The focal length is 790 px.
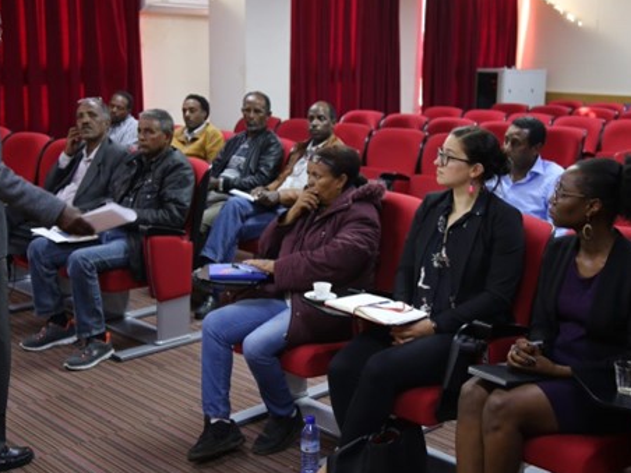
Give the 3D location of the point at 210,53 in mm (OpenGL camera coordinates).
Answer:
(-1166, 2024, -8684)

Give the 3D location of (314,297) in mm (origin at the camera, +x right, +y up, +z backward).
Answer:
(-2, -211, -2705)

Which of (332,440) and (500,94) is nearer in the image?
(332,440)

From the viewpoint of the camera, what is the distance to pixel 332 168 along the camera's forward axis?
310 centimetres

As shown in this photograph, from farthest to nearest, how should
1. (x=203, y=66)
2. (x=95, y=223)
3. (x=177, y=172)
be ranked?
(x=203, y=66) > (x=177, y=172) > (x=95, y=223)

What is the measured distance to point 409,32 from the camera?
40.9 feet

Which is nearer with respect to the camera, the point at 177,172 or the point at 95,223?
the point at 95,223

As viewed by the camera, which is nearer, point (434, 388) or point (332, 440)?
point (434, 388)

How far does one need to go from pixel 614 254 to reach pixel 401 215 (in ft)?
3.00

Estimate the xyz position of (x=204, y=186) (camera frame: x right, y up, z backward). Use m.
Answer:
(-0.59, 0.27, -4.22)

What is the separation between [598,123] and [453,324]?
5227mm

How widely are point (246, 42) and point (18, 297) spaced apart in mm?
4063

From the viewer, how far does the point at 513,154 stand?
3980 millimetres

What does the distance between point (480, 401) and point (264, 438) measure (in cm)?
115

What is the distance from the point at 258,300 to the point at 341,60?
8.67m

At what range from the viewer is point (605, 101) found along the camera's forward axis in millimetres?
13215

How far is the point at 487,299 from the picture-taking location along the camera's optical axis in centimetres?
259

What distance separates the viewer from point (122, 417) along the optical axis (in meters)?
3.48

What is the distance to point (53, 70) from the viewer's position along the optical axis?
811 cm

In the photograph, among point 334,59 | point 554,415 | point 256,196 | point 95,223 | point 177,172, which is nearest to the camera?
point 554,415

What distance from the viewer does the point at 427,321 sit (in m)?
2.64

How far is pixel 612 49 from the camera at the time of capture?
1306 centimetres

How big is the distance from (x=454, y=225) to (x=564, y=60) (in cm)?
1202
